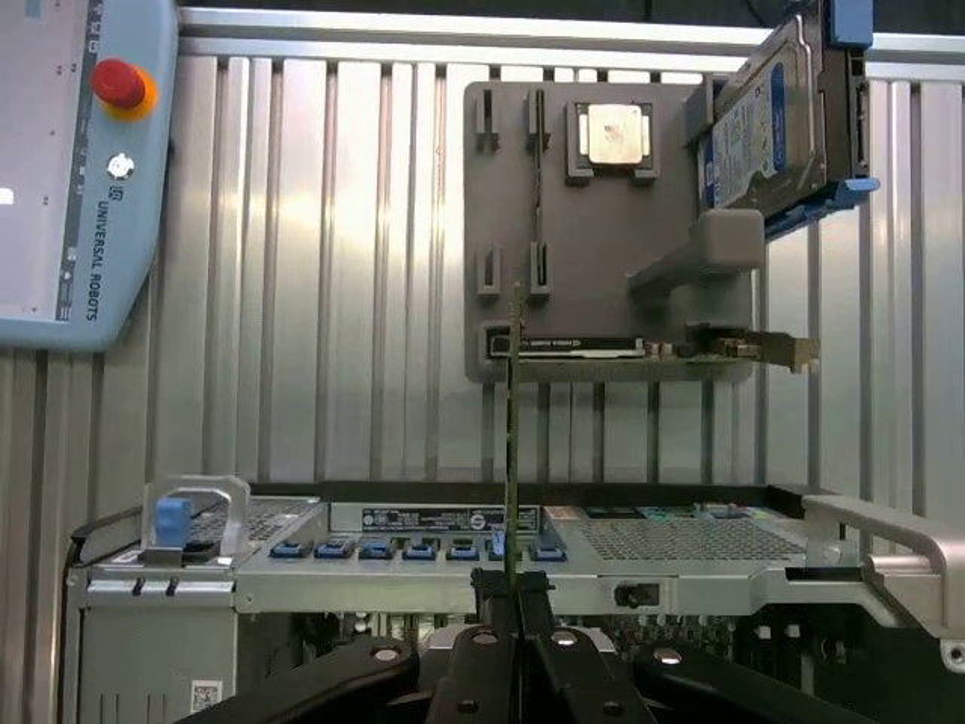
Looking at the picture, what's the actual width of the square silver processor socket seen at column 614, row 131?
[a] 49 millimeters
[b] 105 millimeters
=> [a]
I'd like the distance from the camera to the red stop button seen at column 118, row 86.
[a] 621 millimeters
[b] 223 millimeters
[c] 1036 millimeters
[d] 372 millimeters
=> [d]
